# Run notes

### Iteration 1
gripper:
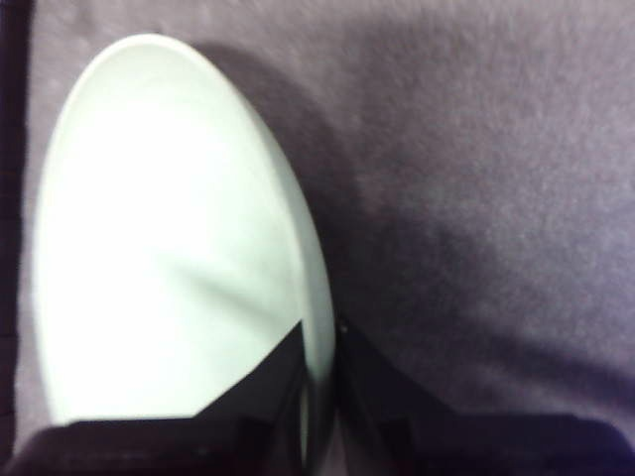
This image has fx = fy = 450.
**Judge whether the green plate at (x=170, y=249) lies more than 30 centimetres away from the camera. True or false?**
False

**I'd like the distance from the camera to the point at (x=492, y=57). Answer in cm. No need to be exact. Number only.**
12


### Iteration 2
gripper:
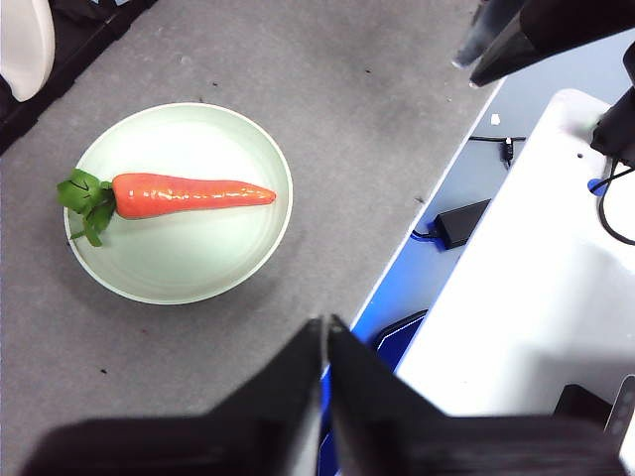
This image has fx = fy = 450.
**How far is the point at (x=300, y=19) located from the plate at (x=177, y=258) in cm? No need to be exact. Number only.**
31

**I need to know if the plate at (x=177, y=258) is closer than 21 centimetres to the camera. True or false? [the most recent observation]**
False

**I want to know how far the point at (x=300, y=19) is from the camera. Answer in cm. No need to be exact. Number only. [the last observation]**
52

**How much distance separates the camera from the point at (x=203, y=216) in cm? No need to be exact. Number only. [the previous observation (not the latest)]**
17

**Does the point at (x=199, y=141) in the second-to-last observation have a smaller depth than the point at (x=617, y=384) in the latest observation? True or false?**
True

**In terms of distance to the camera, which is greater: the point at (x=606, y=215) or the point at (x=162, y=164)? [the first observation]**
point at (x=162, y=164)

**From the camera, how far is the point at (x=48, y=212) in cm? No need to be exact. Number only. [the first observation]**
23

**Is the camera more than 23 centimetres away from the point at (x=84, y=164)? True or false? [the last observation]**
True

